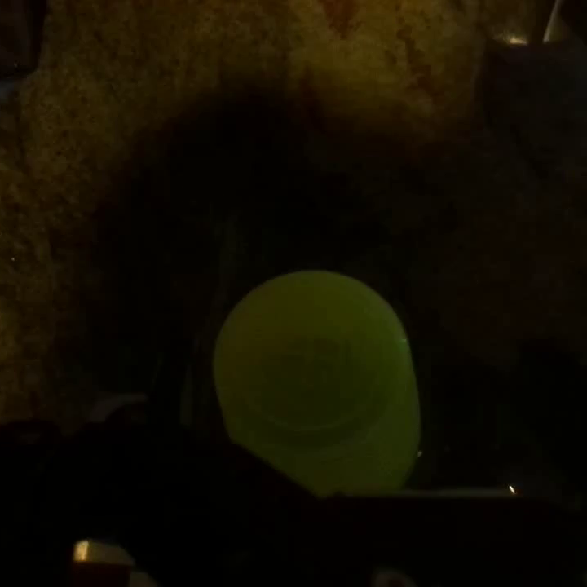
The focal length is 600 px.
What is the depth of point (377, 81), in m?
0.32
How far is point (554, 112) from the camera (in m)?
0.29
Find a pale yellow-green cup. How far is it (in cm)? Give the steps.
Location: (313, 361)
Endpoints: (217, 391), (414, 376)
Size in pixels = √((414 - 217)² + (391 - 376)²) = 198 px
Actual size ≈ 5.7 cm
Distance from the camera = focal length · actual size / size in pixels = 600 · 5.7 / 198 = 17.3 cm
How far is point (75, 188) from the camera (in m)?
0.32
